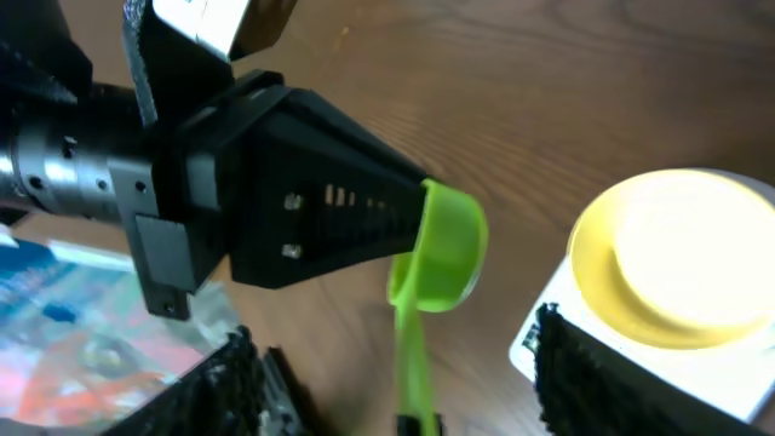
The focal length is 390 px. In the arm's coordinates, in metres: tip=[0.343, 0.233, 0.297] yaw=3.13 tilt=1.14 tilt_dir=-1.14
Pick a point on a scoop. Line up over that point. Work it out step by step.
Scoop: at (434, 273)
Spot straight below the gripper: (408, 365)
Offset right in the picture ≈ -0.003 m
Offset up in the picture ≈ 0.032 m
Picture right, in the arm's axes = (cos(yaw), sin(yaw)) = (cos(3.13), sin(3.13)) = (-1.000, 0.012)
Picture up, in the arm's axes = (-sin(yaw), cos(yaw)) = (-0.012, -1.000)
Move = offset right × picture right + offset up × picture up = -0.003 × (-1.000, 0.012) + 0.032 × (-0.012, -1.000) = (0.003, -0.032) m
Goal = tip + move = (0.343, 0.233) + (0.003, -0.032) = (0.346, 0.201) m
Length of the move = √(0.003² + (-0.032)²) = 0.032 m
Lined up before the move (within 0.02 m)? 0.032 ≥ 0.02, so no
